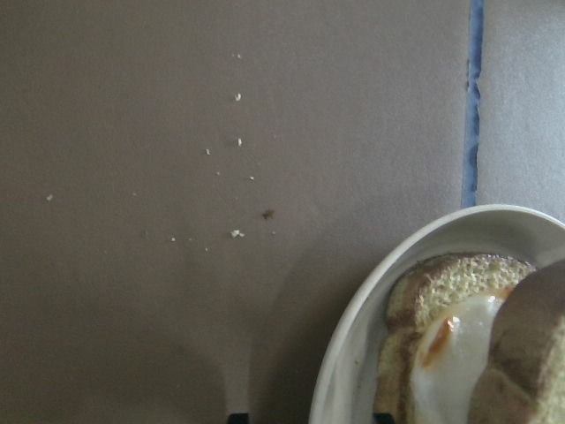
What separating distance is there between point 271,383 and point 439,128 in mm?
149

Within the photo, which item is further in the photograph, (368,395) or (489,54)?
(489,54)

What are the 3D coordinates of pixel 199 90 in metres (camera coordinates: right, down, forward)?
(-0.034, -0.050, 0.167)

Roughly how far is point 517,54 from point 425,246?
0.471 ft

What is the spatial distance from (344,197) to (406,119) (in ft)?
0.178

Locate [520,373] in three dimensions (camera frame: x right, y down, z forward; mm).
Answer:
(74, 50, 128)

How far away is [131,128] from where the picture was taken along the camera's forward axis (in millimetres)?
155

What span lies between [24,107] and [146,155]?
0.043 m

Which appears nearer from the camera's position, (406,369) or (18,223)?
(18,223)

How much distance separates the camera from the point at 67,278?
0.469 ft

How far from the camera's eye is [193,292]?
159 mm

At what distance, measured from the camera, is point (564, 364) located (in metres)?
0.123

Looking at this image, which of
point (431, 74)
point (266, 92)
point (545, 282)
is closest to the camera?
point (545, 282)

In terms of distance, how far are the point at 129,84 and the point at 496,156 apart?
19.0 centimetres

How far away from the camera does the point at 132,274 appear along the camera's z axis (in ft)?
0.495

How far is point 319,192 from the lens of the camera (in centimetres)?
18.3

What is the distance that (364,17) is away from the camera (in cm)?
20.0

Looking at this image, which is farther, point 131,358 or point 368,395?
point 368,395

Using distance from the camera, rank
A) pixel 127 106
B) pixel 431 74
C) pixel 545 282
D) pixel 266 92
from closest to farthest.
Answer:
pixel 545 282
pixel 127 106
pixel 266 92
pixel 431 74

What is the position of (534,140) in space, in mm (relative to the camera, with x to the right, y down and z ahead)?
(147, -43, 239)

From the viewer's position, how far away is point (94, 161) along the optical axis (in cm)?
14.9

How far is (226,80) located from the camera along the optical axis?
171mm

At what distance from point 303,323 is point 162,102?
10.7cm
